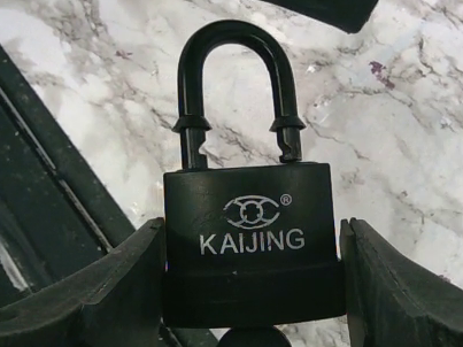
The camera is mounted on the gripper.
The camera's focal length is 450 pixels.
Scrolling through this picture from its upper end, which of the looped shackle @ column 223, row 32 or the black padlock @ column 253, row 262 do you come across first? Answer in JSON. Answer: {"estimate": "the looped shackle"}
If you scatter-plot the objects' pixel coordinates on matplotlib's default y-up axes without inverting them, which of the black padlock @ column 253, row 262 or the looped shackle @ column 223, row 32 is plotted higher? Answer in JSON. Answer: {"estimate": "the black padlock"}
